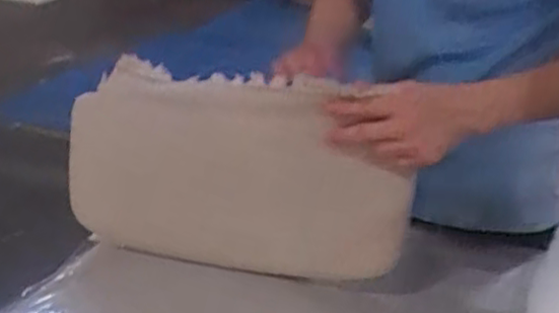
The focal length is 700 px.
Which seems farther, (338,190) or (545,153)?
(545,153)

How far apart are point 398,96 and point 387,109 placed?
18 mm

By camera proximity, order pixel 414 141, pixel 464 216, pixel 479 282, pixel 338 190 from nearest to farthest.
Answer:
pixel 414 141, pixel 338 190, pixel 479 282, pixel 464 216

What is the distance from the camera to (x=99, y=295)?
911 mm

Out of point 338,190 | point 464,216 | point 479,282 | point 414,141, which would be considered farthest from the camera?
point 464,216

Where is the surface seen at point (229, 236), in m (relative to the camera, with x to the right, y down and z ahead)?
(-0.067, 0.108, 0.936)

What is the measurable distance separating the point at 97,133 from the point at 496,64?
54.9 centimetres

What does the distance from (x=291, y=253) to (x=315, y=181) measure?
0.120 m

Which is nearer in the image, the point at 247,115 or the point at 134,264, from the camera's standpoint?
the point at 247,115

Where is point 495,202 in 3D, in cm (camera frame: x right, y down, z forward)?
(31.0, 6.6, 101.3)

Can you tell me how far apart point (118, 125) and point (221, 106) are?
0.535 ft

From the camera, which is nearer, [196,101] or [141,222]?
[196,101]

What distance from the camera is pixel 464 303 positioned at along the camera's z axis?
0.891m

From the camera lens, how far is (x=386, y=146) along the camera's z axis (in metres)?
0.777

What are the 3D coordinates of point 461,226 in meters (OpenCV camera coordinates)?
(0.269, 0.104, 1.042)

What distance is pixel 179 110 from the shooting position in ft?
2.848

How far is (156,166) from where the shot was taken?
933 mm

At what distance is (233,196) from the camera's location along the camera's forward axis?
912 millimetres

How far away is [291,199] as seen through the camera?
0.873 metres

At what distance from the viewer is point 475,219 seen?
1032 mm

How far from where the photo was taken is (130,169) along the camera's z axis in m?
0.951

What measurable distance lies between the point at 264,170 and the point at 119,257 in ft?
0.842

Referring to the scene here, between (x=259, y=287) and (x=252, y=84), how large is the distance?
0.885 ft
